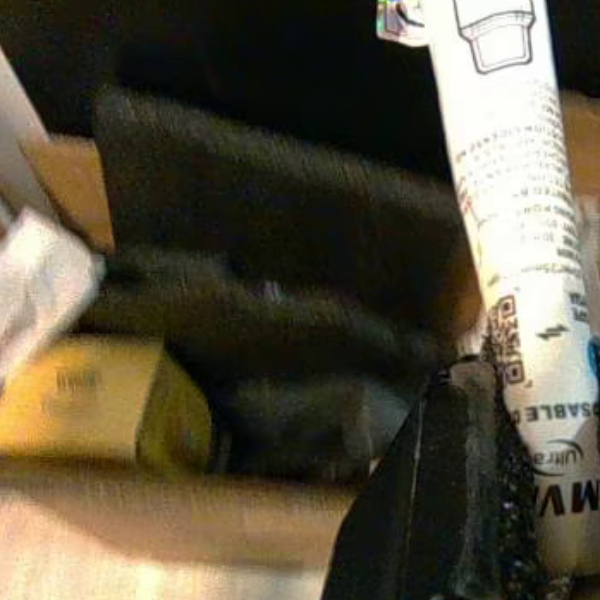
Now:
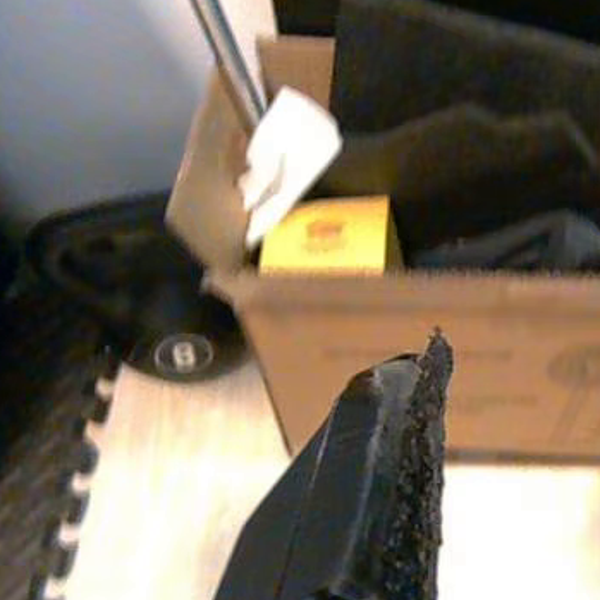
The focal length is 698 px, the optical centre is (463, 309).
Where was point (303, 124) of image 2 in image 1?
[48, 259]
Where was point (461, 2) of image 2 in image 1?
[257, 117]
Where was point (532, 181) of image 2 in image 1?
[324, 350]
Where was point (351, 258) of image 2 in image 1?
[101, 424]
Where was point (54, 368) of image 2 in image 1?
out of view
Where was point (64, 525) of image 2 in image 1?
out of view
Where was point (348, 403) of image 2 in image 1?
on the gripper
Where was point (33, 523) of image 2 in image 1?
out of view
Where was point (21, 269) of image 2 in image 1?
out of view
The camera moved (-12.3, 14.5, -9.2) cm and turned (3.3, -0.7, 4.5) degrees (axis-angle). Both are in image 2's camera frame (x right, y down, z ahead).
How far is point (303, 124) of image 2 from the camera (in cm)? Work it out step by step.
Same point in image 1: (48, 259)
Lens distortion: small
Corrected for the turn = (48, 259) rotated by (-3.3, 0.7, -4.5) degrees = (59, 332)
Shift in x = 59 - 303 = -244 px
Pixels from centre = 59 - 463 = -404 px
Depth = (focal length · move right - pixels from centre · move ahead) / shift = (698 · (-12.3) - (-404) · (-9.2)) / (-244) = (-8585.4 - 3716.8) / (-244) = -12302.2 / (-244) = 50.4 cm
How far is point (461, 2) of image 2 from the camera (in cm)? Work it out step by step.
Same point in image 1: (257, 117)
Lens distortion: small
Corrected for the turn = (257, 117) rotated by (-3.3, 0.7, -4.5) degrees = (256, 176)
Shift in x = 256 - 461 = -205 px
Pixels from centre = 256 - 463 = -207 px
Depth = (focal length · move right - pixels from centre · move ahead) / shift = (698 · (-12.3) - (-207) · (-9.2)) / (-205) = (-8585.4 - 1904.4) / (-205) = -10489.8 / (-205) = 51.2 cm
